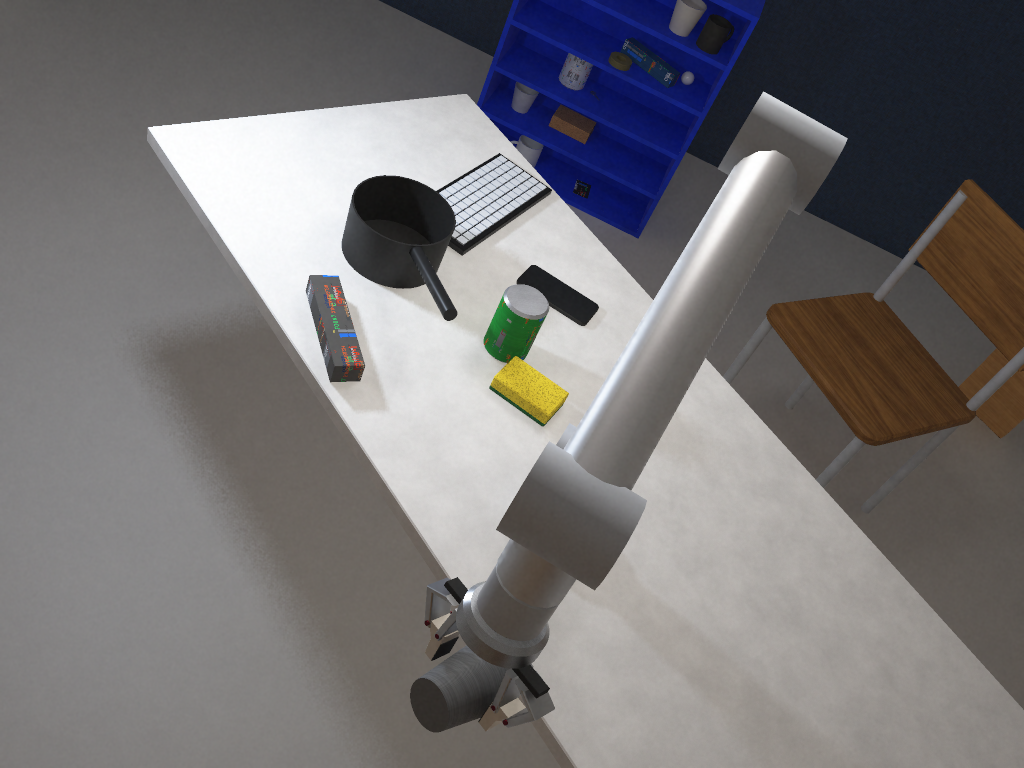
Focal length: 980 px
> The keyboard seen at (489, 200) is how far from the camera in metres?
1.78
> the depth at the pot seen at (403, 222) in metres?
1.67
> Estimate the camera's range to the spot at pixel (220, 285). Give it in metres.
2.50
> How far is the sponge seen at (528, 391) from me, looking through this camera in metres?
1.48
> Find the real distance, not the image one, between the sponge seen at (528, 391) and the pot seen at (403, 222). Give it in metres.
0.41
